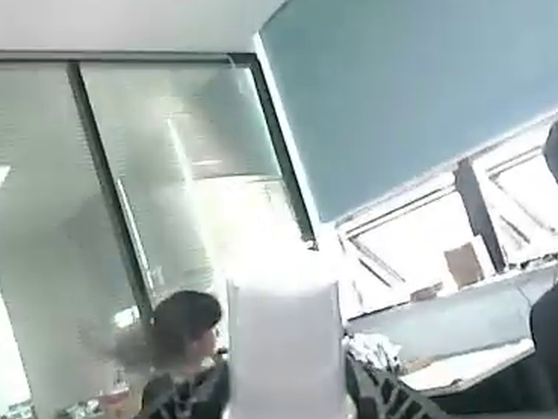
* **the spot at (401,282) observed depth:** 296 cm
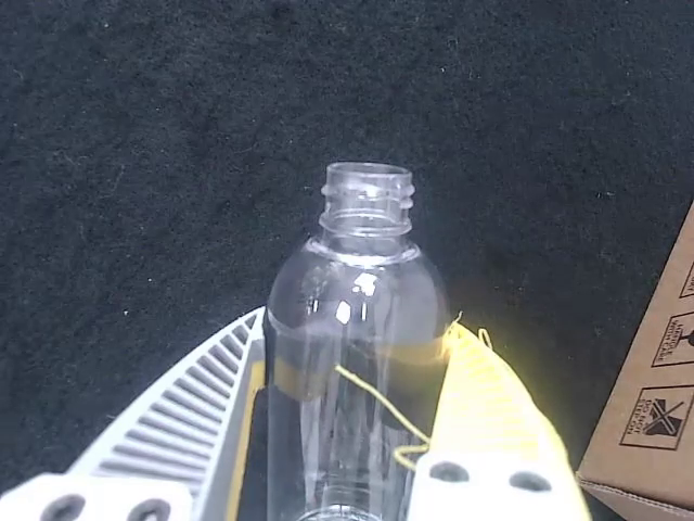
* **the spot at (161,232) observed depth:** 17 cm
